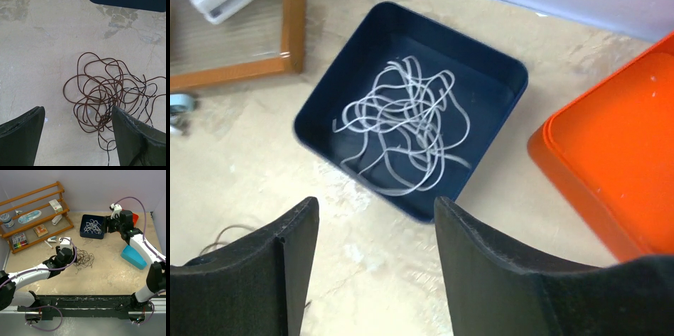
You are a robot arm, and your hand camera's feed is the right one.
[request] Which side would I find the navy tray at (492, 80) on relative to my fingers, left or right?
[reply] I'm going with right.
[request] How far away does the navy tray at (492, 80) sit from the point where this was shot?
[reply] I'd estimate 35.1 centimeters.
